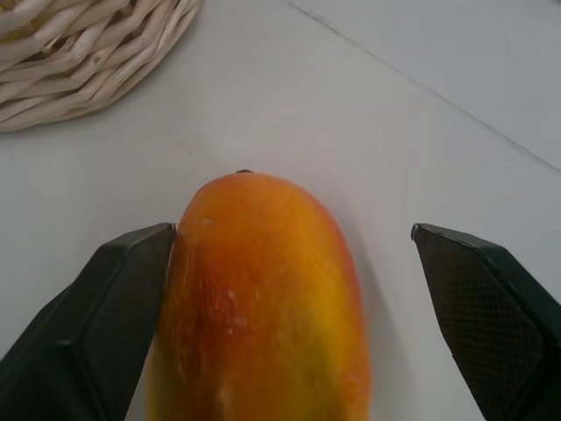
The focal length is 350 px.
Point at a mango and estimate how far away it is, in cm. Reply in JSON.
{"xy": [259, 339], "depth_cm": 7.1}
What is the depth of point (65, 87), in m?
0.13
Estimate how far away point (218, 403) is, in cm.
7.0
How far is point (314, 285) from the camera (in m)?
0.08
